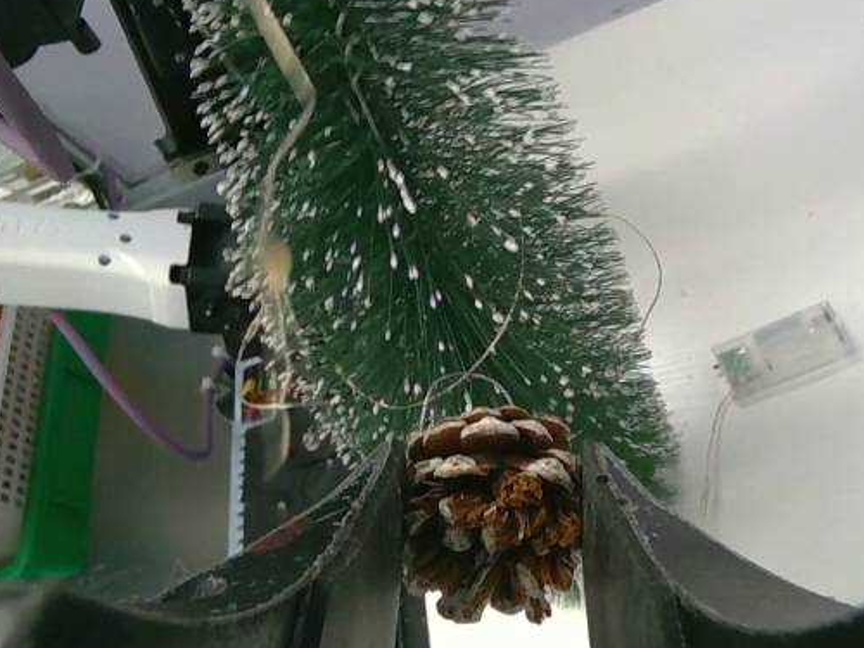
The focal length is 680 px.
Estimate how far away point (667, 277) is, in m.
0.482
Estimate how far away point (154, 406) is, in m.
0.599
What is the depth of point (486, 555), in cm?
13.1
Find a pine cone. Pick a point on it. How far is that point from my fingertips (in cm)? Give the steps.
Where the fingertips would meet: at (497, 459), depth ≈ 14.9 cm
Pine cone: at (493, 508), depth ≈ 12.6 cm
Forward = object depth - fingertip depth = 12.6 - 14.9 = -2.3 cm
Right of the fingertips ≈ 0.0 cm
Down from the fingertips ≈ 0.6 cm
Distance = √(forward² + right² + down²) = √((-2.3)² + 0.0² + 0.6²) = 2.4 cm
